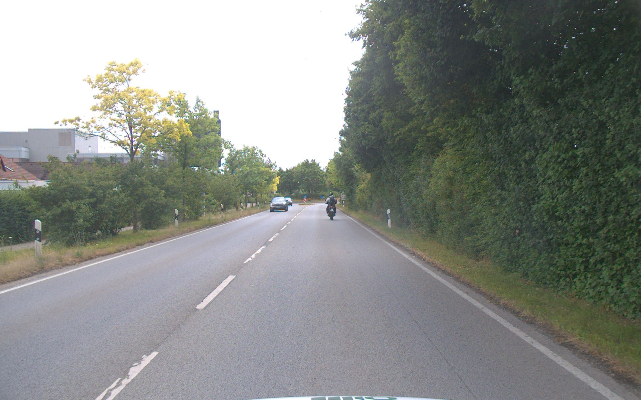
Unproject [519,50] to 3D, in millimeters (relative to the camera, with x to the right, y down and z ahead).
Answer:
(2818, -2033, 7854)

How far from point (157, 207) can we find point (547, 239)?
2010cm

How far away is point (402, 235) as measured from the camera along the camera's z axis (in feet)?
68.8

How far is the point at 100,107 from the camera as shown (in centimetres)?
2218

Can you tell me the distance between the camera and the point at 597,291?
24.5ft

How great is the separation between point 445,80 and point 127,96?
14206 mm

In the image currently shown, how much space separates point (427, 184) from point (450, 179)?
10.0 feet

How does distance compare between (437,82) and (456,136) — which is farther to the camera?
(456,136)

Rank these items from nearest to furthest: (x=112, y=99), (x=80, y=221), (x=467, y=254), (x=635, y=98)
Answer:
1. (x=635, y=98)
2. (x=467, y=254)
3. (x=80, y=221)
4. (x=112, y=99)

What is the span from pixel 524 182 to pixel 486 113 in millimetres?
1435

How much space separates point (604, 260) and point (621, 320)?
4.66ft

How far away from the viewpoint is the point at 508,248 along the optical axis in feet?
34.2

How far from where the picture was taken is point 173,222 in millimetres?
28415

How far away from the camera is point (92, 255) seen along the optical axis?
13770 millimetres

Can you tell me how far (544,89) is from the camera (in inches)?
310

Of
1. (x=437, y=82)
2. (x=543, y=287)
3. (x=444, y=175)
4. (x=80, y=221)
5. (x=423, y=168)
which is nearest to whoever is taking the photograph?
(x=543, y=287)

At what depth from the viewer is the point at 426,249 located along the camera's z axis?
15.2m

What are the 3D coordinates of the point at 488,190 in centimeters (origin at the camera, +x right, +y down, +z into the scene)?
(338, -12, 1119)

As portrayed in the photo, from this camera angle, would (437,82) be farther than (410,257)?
No

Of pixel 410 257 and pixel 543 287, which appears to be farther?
pixel 410 257

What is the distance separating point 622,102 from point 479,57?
139 inches

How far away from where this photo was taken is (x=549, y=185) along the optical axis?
8748 millimetres

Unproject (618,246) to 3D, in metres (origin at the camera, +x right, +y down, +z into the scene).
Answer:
(3.76, 0.62, 6.94)
